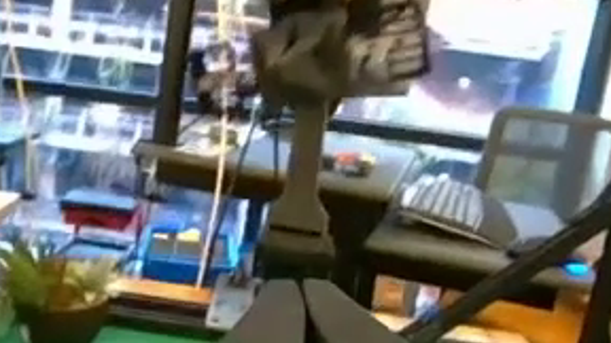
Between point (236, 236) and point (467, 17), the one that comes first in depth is point (236, 236).
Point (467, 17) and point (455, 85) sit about 0.3 m from each other.
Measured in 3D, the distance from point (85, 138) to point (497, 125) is 2.1 m.
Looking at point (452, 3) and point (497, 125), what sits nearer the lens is point (497, 125).
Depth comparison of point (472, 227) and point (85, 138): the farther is point (85, 138).
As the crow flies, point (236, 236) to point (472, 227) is 0.4 m.
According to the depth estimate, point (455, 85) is 3.4 m from the camera.
